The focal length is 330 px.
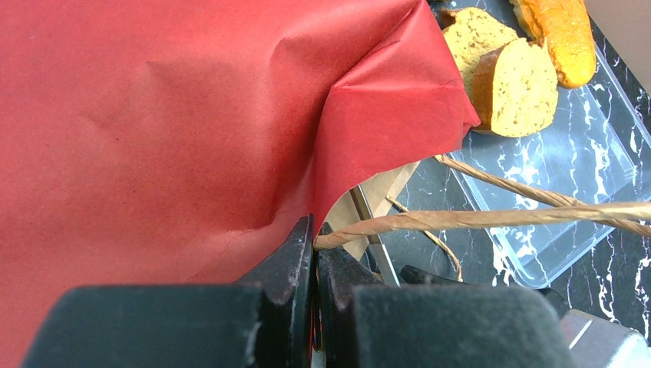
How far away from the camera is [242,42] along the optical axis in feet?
0.509

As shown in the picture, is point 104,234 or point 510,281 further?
point 510,281

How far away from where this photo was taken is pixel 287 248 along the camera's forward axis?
0.109m

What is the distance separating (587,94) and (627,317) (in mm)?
251

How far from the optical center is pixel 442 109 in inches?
5.61

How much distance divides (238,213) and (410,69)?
10.7 centimetres

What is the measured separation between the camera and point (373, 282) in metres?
0.080

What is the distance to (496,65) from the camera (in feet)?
0.925

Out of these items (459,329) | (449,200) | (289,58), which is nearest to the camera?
(459,329)

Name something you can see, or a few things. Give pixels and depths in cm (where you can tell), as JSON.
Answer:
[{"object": "twisted handle", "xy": [476, 218]}, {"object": "red paper", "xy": [153, 115], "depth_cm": 16.1}]

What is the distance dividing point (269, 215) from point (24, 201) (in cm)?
12.2

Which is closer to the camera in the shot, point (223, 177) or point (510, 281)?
point (223, 177)

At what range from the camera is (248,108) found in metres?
0.154

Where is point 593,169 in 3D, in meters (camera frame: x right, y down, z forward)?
(0.309, -0.020, 0.370)

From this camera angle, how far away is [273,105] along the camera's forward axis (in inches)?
6.05

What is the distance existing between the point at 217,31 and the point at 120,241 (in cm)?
11.4

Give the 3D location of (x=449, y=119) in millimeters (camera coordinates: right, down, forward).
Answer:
(55, -29, 139)

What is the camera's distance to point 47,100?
17.1cm
